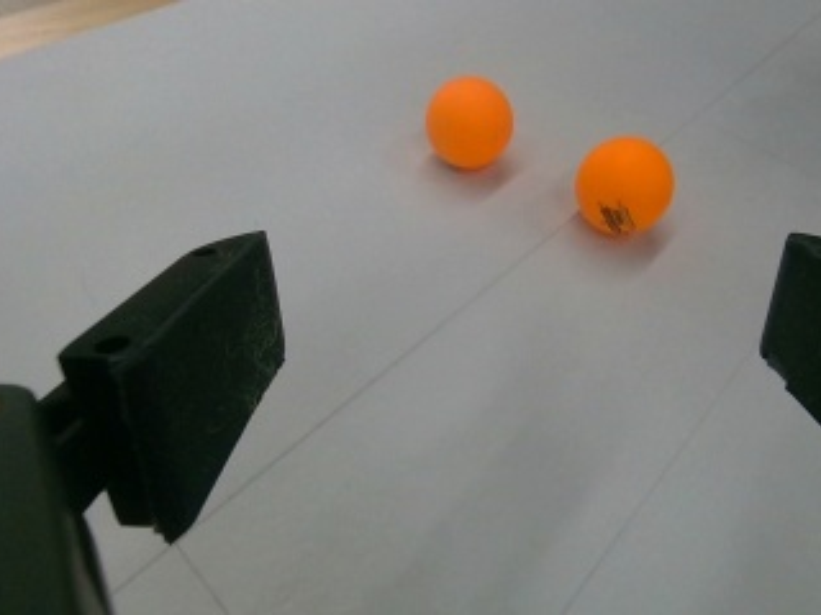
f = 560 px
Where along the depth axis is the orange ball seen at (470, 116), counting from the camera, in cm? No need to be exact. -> 24
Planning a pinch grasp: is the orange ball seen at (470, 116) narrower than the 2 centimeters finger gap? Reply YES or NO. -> NO.
